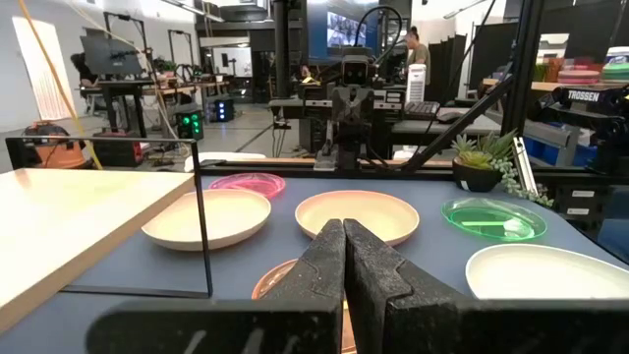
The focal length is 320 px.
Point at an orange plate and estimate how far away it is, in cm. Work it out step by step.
Location: (385, 214)
Endpoints: (296, 210), (418, 222)
Apparent size = √((418 − 296)² + (222 − 210)²) = 123 px
Real size ≈ 19.7 cm
Distance = focal length × real size / apparent size = 320 × 19.7 / 123 = 51.3 cm
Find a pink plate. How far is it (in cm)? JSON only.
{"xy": [265, 183], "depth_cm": 70.5}
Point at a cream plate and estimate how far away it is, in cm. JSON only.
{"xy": [237, 206], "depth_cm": 56.8}
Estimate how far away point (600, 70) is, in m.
2.220
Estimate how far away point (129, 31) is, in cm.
448.1
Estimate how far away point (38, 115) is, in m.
4.256
